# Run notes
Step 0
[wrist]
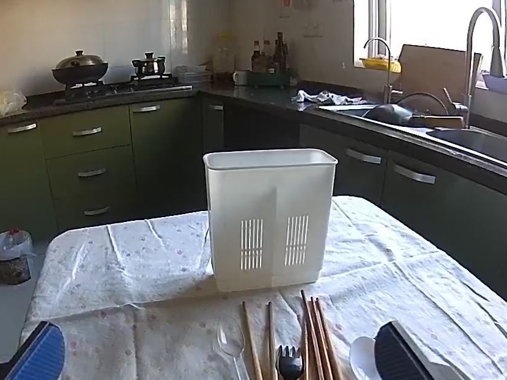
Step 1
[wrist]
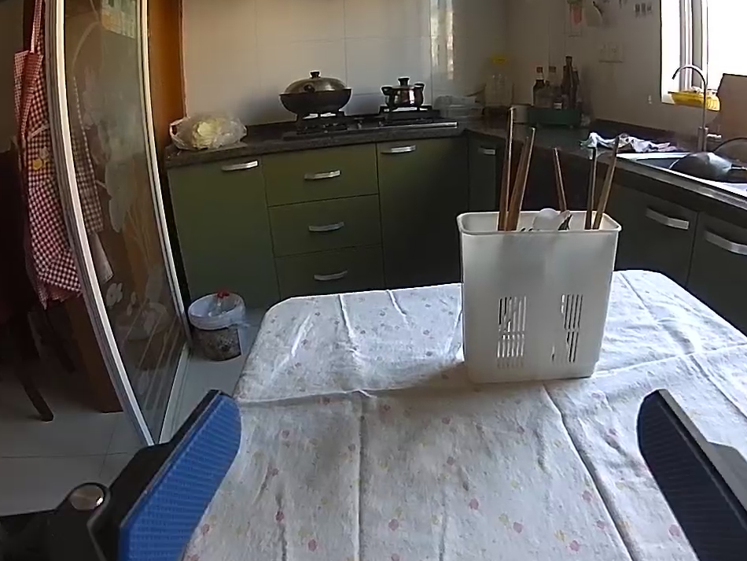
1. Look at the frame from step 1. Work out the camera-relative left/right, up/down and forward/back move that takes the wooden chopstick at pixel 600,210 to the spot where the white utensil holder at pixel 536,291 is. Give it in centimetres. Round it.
left by 7, down by 8, back by 2
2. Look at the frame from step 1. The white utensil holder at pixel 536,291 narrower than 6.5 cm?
Nope.
